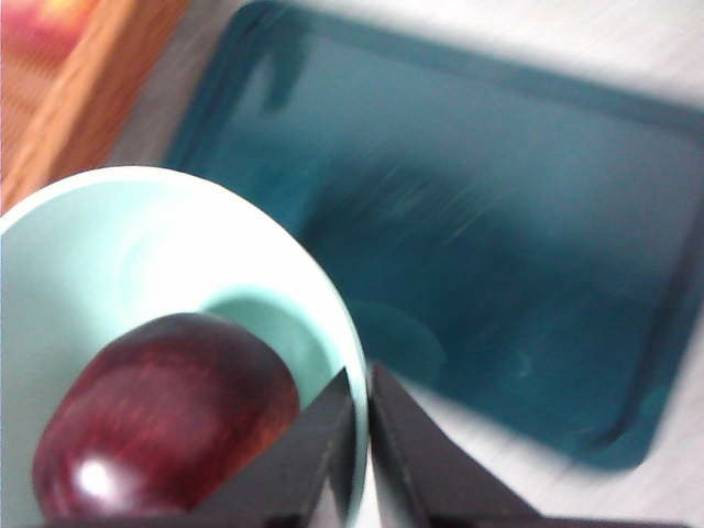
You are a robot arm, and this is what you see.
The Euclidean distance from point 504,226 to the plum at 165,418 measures 17 cm.
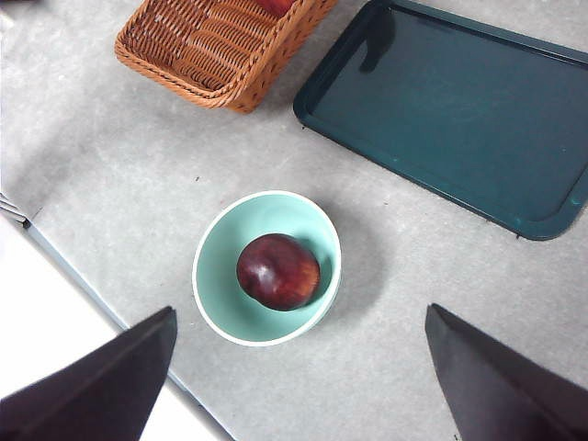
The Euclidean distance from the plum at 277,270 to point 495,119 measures 22 cm.
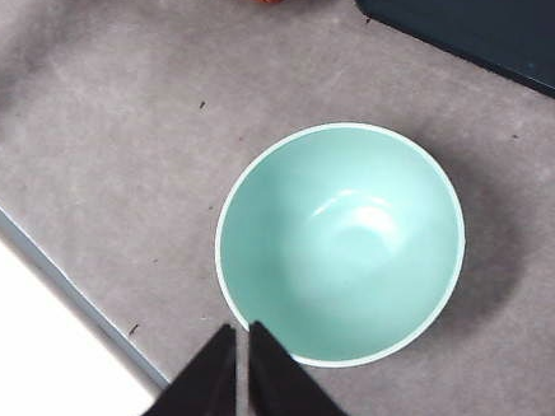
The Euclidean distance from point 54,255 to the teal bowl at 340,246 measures 21 cm.
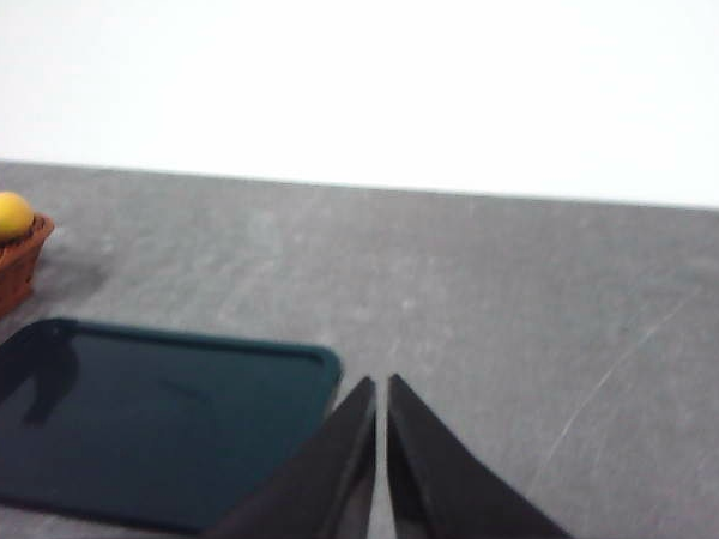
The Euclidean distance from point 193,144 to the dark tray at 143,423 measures 47 cm.
